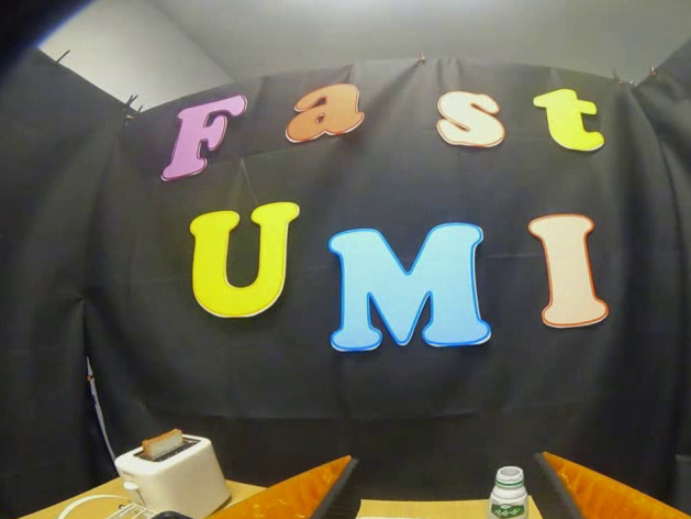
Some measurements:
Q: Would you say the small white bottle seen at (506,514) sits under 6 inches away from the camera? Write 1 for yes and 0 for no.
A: 0
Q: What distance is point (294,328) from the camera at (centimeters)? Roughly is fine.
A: Close to 81 centimeters.
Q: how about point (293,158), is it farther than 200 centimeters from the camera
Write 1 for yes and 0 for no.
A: 0
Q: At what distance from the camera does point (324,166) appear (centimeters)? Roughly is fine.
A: About 90 centimeters.
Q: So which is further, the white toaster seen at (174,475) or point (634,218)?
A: Point (634,218), it's more distant.
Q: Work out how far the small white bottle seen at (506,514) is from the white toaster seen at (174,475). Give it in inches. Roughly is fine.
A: Just about 21 inches.
